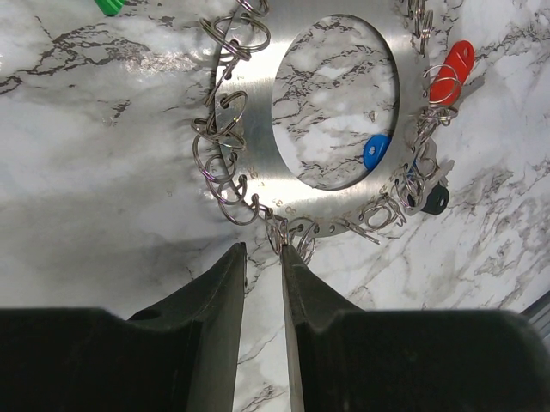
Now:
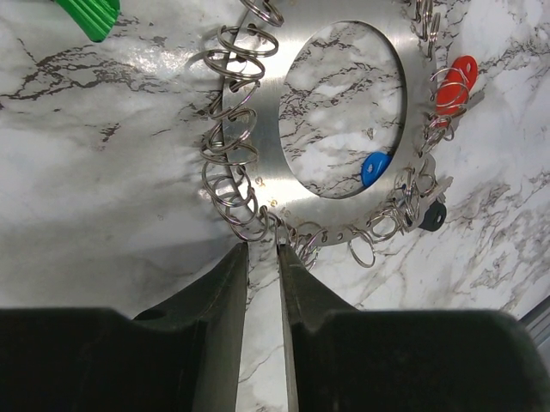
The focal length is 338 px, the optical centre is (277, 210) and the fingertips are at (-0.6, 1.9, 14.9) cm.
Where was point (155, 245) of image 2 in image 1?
[164, 220]
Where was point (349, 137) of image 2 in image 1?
[351, 119]
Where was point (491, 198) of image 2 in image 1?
[494, 185]
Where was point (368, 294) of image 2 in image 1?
[372, 277]
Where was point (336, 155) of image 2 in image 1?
[339, 137]
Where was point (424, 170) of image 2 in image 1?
[425, 154]
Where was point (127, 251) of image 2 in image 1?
[138, 225]
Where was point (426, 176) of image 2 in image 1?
[427, 160]
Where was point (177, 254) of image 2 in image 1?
[185, 231]
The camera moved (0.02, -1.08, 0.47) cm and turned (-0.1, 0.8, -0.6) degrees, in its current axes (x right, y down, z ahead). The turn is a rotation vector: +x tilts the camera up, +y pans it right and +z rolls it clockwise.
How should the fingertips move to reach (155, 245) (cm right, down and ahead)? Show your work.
In image 1: (164, 220)
Lens distortion: small
Without the rotation = (164, 220) rotated by (0.1, -0.8, 0.6) degrees = (159, 218)
Disparity in y = 218 - 245 = -27 px
Pixels from centre = 218 - 210 = 8 px
Depth = (focal length * move down - pixels from centre * move ahead) / disparity = (338 * (-1.08) - 8 * 0.47) / (-27) = (-365.04 - 3.76) / (-27) = -368.8 / (-27) = 13.7 cm
Right of the camera = (x - centre x) * depth / focal length = (155 - 277) * 13.7 / 338 = -4.9 cm
Down from the camera = (y - centre y) * depth / focal length = (245 - 210) * 13.7 / 338 = 1.4 cm
From the fingertips = (right, down, depth) - fingertips = (-4.9, 1.4, 13.7) - (-0.6, 1.9, 14.9) = (-4.3, -0.5, -1.2) cm
Would closing now pinch that exact spot? maybe
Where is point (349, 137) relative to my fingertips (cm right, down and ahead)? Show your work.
In image 1: (351, 119)
Lens distortion: small
Without the rotation = (351, 119) rotated by (0.1, -0.8, 0.6) degrees = (347, 119)
Disparity in y = 119 - 137 = -18 px
Pixels from centre = 119 - 210 = -91 px
Depth = (focal length * move down - pixels from centre * move ahead) / disparity = (338 * (-1.08) - (-91) * 0.47) / (-18) = (-365.04 - (-42.77)) / (-18) = -322.27 / (-18) = 17.9 cm
Right of the camera = (x - centre x) * depth / focal length = (349 - 277) * 17.9 / 338 = 3.8 cm
Down from the camera = (y - centre y) * depth / focal length = (137 - 210) * 17.9 / 338 = -3.9 cm
From the fingertips = (right, down, depth) - fingertips = (3.8, -3.9, 17.9) - (-0.6, 1.9, 14.9) = (4.4, -5.8, 3.0) cm
Would closing now pinch that exact spot? no
